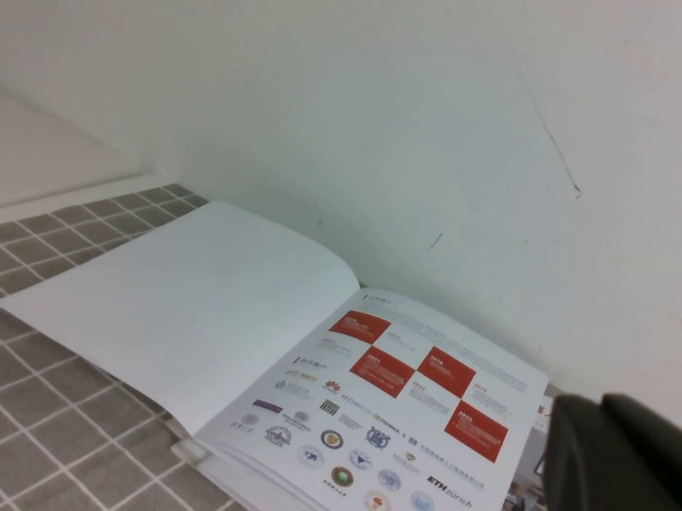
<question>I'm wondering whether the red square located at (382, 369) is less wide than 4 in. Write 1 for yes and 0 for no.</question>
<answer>1</answer>
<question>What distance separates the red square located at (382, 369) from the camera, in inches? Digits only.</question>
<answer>23.1</answer>
